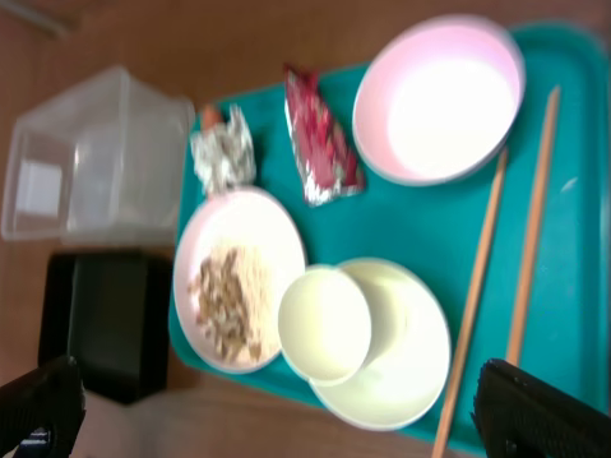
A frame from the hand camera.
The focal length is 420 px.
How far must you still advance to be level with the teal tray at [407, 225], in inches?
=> Roughly 9.5 inches
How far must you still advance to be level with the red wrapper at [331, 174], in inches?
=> Roughly 10.6 inches
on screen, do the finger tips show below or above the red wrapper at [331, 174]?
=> Below
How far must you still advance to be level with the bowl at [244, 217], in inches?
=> Roughly 12.9 inches
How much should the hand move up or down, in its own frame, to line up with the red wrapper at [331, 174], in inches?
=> 1.3 inches down
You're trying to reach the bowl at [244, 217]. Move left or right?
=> Left
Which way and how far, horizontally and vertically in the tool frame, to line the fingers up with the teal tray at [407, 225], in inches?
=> 4.1 inches right; 2.7 inches down
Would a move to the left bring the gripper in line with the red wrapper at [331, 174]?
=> No
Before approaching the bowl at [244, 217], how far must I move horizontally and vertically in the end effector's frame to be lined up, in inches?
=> 1.5 inches left; 3.9 inches down
